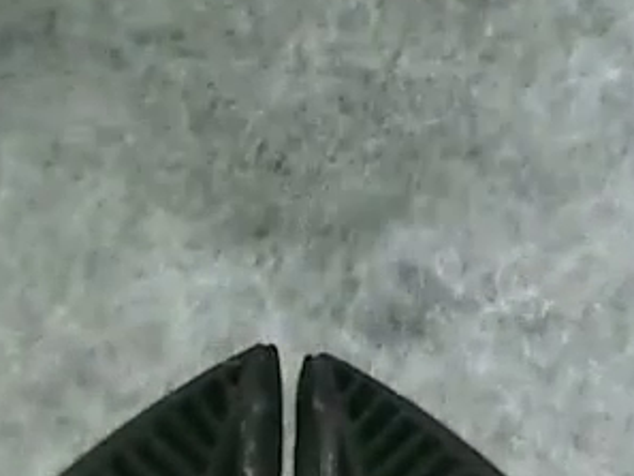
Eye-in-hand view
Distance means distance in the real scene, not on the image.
<question>What's the as-the-crow-flies distance from the spot at (615, 246) to the spot at (556, 295)?</question>
<answer>0.013 meters</answer>
<question>I want to know how far the spot at (244, 425) is from the camera.</question>
<answer>Somewhere near 0.116 meters.</answer>
<question>How far is the spot at (225, 124) from where the picture was taken?</question>
<answer>Roughly 0.148 meters from the viewpoint.</answer>
<question>The spot at (210, 5) to the spot at (496, 24), how far?</question>
<answer>approx 0.043 meters</answer>
